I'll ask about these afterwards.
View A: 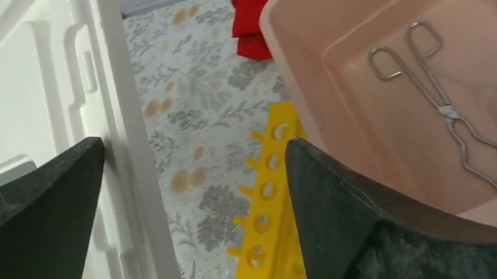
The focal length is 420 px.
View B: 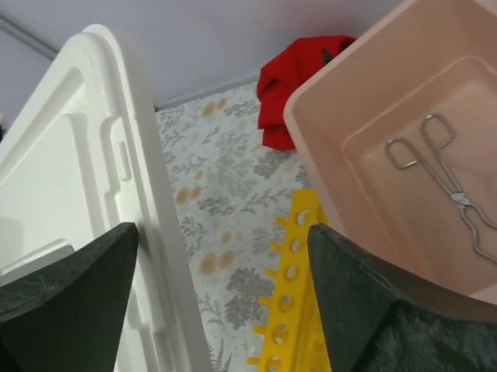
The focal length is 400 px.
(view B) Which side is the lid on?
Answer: left
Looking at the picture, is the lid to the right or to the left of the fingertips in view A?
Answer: left
